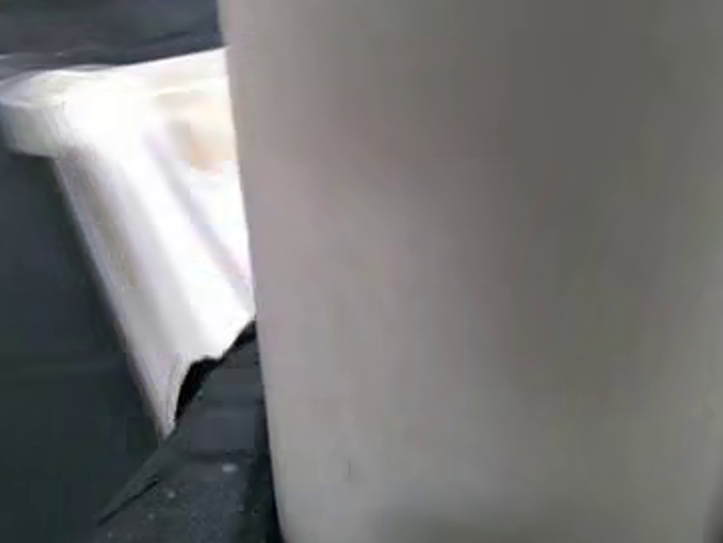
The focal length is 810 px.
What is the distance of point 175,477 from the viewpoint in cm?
6.6

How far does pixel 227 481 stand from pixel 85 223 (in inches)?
16.41

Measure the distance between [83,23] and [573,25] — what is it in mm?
790

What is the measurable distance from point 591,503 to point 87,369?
0.337 m

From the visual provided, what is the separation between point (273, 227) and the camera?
5.5cm

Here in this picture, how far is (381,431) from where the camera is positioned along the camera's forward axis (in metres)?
0.054

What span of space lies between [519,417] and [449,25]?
0.025m

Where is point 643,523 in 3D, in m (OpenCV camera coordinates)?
(0.020, 0.017, 0.056)

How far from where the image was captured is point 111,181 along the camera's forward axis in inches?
17.31

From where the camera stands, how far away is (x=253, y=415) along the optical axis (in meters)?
0.071

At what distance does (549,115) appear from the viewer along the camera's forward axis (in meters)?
0.048

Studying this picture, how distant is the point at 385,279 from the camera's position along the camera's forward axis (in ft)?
0.169

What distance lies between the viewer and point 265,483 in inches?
2.57

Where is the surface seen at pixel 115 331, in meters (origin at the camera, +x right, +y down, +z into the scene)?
(-0.113, 0.028, 0.382)

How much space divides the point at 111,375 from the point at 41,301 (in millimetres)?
72

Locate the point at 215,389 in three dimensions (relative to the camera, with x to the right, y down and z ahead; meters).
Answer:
(-0.013, 0.011, 0.075)

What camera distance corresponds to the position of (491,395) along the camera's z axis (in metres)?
0.052

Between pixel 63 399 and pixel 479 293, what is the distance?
1.081ft
